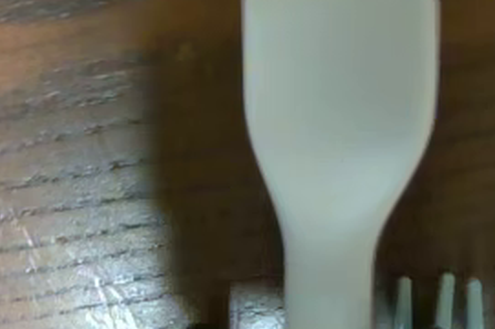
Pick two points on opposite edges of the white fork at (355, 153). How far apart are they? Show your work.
Physical span: about 2.3 cm
Opposite edges: (255, 156), (422, 152)
Span in pixels = sqrt((422 - 255)^2 + (156 - 152)^2) = 167 px
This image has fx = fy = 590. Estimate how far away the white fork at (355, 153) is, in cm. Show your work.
Depth = focal length * physical span / span in pixels = 590 * 2.3 / 167 = 8.1 cm
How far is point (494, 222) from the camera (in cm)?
9.2
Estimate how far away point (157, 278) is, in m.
0.095
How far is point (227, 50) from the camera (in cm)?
8.4
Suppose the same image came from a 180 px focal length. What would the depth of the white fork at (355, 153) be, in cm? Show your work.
Depth = focal length * physical span / span in pixels = 180 * 2.3 / 167 = 2.5 cm
